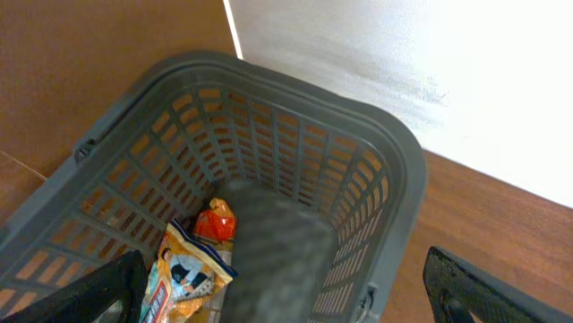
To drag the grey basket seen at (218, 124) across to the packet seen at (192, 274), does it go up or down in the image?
Down.

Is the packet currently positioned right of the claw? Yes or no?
No.

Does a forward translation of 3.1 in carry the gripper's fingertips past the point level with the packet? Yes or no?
No.

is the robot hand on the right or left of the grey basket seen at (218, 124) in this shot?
Right.

